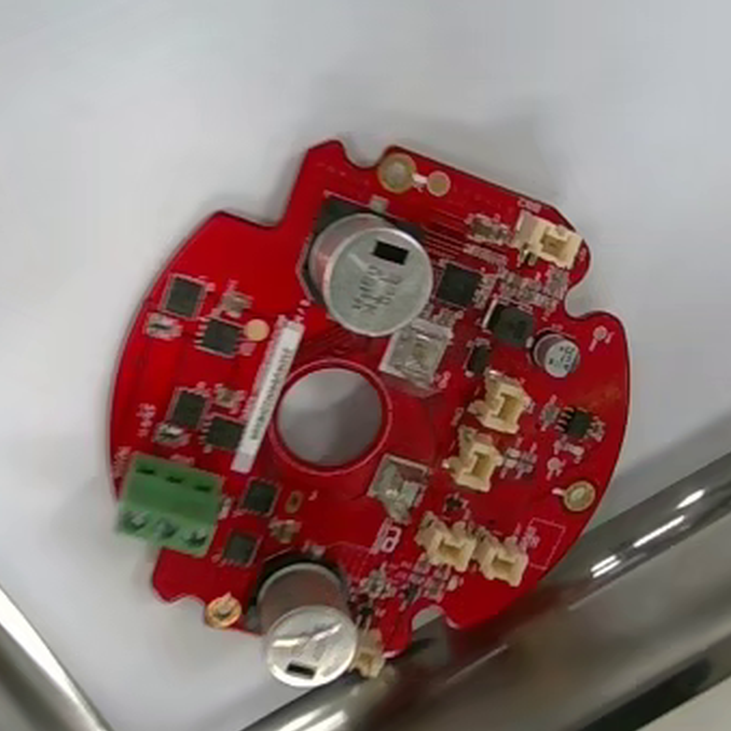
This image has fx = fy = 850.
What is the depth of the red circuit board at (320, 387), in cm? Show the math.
True size ≈ 9.0 cm
Edges: (134, 323), (605, 485)
Size in pixels = √((605 − 134)² + (485 − 323)²) = 498 px
Depth = focal length × true size / size in pixels = 850 × 9.0 / 498 = 15.4 cm
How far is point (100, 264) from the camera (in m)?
0.13
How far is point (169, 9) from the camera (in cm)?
12.2
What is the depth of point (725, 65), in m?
0.15
